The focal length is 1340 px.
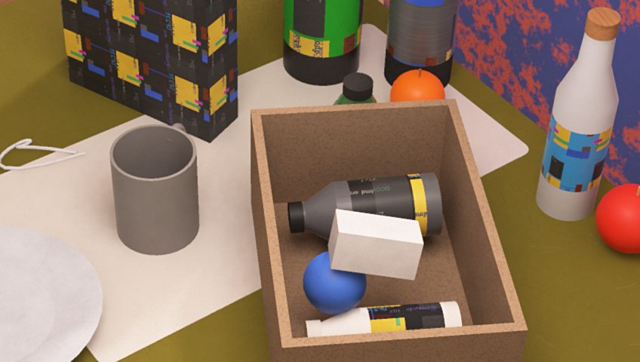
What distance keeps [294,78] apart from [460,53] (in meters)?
0.478

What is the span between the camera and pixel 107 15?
54.97 inches

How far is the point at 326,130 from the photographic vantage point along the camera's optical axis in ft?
4.267

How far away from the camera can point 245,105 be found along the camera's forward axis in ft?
4.847

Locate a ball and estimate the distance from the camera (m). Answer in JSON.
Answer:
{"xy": [332, 286], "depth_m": 1.167}

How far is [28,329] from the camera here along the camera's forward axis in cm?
122.1

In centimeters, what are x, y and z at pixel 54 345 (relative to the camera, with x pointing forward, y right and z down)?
(120.0, -23.7, 14.8)

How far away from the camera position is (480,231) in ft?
3.914

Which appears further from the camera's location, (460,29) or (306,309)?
(460,29)

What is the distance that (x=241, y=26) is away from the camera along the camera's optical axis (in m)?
1.589

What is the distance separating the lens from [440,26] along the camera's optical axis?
144.2 centimetres

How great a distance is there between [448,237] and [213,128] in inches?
11.03

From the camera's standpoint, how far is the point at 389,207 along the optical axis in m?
1.260

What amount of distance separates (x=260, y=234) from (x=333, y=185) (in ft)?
0.279

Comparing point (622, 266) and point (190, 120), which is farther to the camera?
point (190, 120)

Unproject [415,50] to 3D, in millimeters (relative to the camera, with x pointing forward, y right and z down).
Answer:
(1460, 104, -143)

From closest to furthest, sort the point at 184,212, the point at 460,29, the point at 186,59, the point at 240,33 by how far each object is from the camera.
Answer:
the point at 184,212
the point at 186,59
the point at 240,33
the point at 460,29

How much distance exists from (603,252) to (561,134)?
12.9 centimetres
